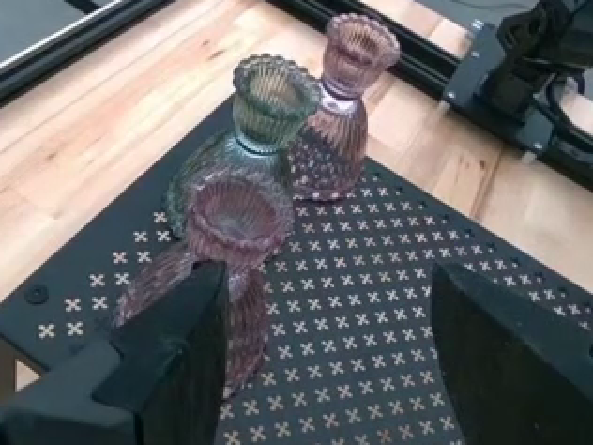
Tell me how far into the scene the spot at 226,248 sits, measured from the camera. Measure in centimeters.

20.6 cm

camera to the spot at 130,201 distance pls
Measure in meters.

0.305 m

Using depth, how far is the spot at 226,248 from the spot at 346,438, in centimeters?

11.3 cm

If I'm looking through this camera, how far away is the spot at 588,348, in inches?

2.9 in

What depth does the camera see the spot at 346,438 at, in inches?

10.5 in

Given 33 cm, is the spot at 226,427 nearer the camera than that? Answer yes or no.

yes

